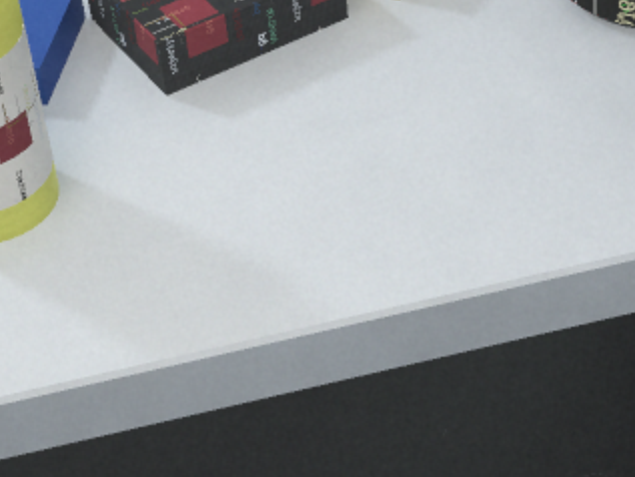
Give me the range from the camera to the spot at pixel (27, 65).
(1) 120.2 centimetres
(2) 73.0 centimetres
2
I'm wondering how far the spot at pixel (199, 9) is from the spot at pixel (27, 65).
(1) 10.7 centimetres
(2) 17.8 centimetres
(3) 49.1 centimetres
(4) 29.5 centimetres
1
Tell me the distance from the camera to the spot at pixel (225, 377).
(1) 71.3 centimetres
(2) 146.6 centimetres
1
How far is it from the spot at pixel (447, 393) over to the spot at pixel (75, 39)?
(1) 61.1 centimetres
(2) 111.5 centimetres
2
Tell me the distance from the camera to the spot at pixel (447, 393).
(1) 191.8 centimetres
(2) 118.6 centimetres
1
